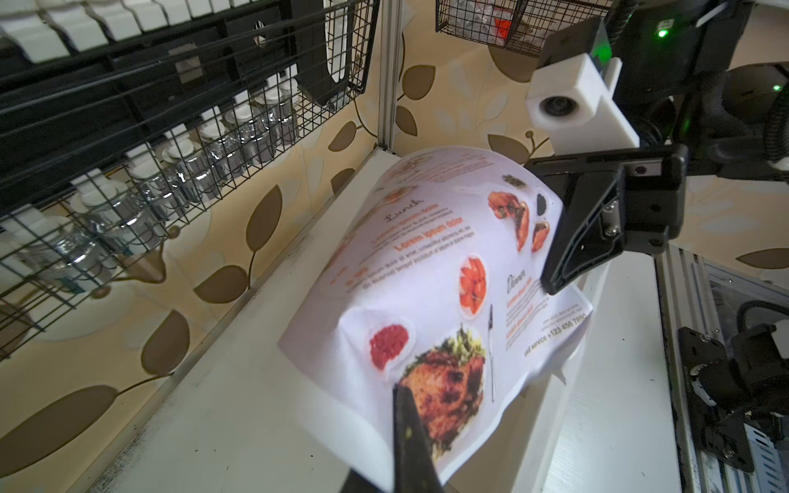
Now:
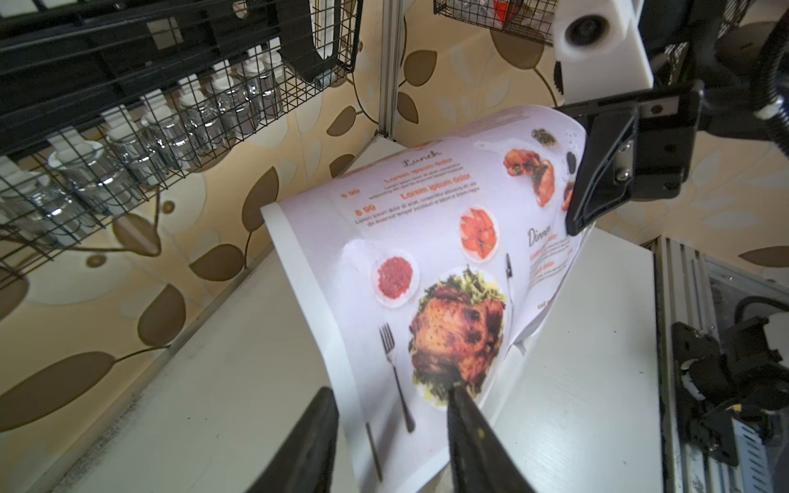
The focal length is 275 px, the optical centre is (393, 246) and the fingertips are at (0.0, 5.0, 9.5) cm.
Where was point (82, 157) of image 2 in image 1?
[110, 200]
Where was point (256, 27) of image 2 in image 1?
[275, 56]
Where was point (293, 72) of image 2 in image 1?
[309, 97]
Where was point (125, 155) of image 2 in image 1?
[147, 192]
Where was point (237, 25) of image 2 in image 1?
[257, 53]
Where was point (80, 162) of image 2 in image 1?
[106, 204]
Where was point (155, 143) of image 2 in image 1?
[176, 177]
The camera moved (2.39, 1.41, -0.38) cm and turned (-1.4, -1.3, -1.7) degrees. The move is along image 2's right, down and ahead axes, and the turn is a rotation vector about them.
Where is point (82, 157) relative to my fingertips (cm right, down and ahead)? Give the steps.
Same point in image 1: (110, 200)
Lens distortion: small
Corrected for the turn = (110, 200) rotated by (1.4, 1.3, 1.7) degrees = (123, 186)
Parallax in x = 123 − 82 = 41 px
Pixels from centre = 123 − 393 = -270 px
Depth = (focal length × move right − pixels from centre × move ahead) ÷ parallax = (275 × 2.39 − (-270) × (-0.38)) ÷ 41 = (657.25 − 102.6) ÷ 41 = 554.65 ÷ 41 = 13.5 cm
Right of the camera ≈ -15.3 cm
Down from the camera ≈ -4.1 cm
Offset = (right, down, depth) − fingertips = (-15.3, -4.1, 13.5) − (0.0, 5.0, 9.5) = (-15.3, -9.1, 4.0) cm
Would closing now pinch that exact spot? no
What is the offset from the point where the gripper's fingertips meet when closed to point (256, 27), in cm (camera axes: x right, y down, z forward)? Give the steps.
Same point in image 1: (275, 56)
Lens distortion: small
Corrected for the turn = (275, 56) rotated by (1.4, 1.3, 1.7) degrees = (286, 44)
Parallax in x = 286 − 256 = 30 px
Pixels from centre = 286 − 393 = -107 px
Depth = (focal length × move right − pixels from centre × move ahead) ÷ parallax = (275 × 2.39 − (-107) × (-0.38)) ÷ 30 = (657.25 − 40.66) ÷ 30 = 616.59 ÷ 30 = 20.6 cm
Right of the camera ≈ -10.4 cm
Down from the camera ≈ -15.4 cm
Offset = (right, down, depth) − fingertips = (-10.4, -15.4, 20.6) − (0.0, 5.0, 9.5) = (-10.4, -20.4, 11.1) cm
Would closing now pinch that exact spot? no
